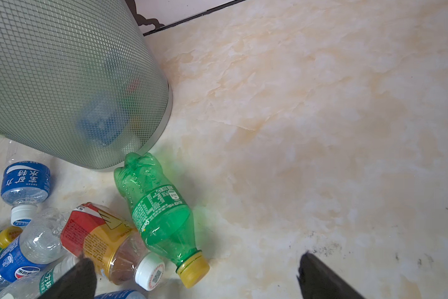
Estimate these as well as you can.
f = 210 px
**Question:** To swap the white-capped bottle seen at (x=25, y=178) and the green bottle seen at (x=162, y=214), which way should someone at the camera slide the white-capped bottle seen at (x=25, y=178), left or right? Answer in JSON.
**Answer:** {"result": "right"}

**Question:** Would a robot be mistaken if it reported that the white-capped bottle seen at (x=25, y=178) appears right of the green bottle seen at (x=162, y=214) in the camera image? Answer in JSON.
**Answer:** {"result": "yes"}

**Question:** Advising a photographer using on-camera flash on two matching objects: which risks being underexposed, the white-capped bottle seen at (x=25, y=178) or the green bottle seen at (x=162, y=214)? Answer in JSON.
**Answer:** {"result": "the white-capped bottle"}

